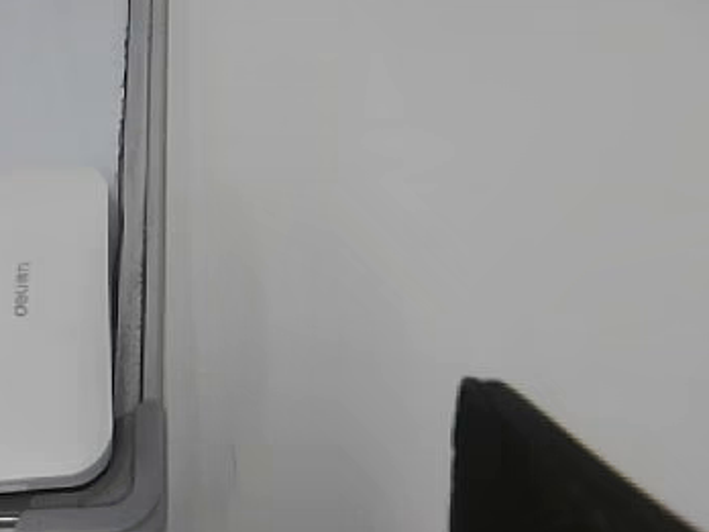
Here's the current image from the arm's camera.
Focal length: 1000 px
Operator: Are my fingertips within 10cm of the untouched eraser? Write 1 for yes and 0 for no.
Robot: 0
